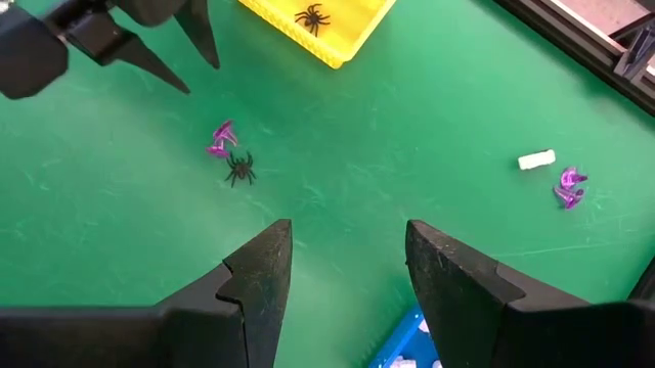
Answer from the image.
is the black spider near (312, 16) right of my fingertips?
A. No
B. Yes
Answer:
A. No
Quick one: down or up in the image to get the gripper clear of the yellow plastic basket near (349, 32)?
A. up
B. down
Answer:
B. down
